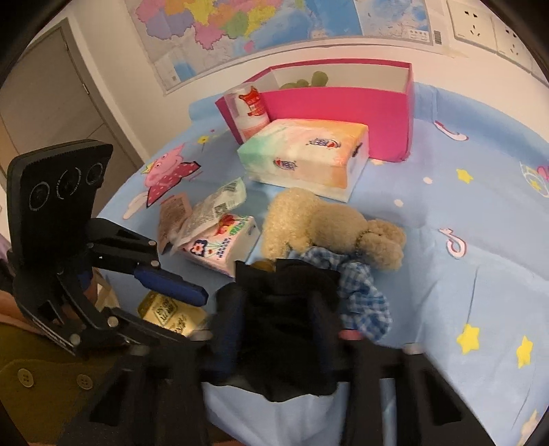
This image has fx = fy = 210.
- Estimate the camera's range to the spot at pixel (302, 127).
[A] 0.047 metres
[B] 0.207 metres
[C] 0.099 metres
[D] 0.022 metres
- B
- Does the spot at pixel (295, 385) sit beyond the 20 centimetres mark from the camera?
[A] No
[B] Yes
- A
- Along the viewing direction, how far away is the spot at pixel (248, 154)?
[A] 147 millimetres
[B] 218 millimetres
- B
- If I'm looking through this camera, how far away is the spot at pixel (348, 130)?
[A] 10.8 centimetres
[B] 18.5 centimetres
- B
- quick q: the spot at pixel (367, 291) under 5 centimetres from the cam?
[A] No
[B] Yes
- A
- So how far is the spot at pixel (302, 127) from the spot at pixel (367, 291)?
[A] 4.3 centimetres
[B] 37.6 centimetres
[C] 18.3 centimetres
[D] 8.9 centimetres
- C
